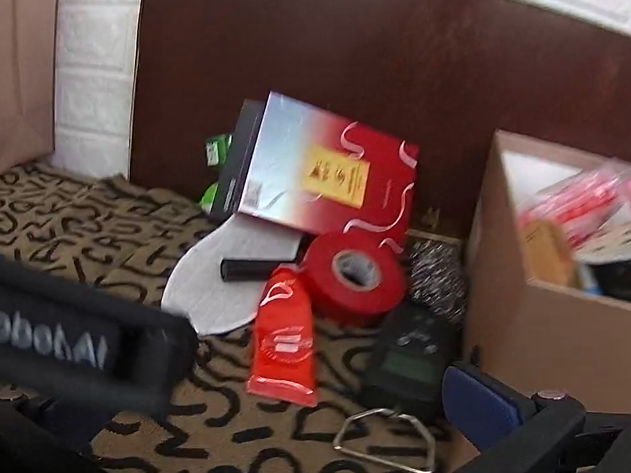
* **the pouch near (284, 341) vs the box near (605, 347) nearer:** box
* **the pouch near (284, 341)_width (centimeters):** 3.6
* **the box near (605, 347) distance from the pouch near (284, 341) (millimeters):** 178
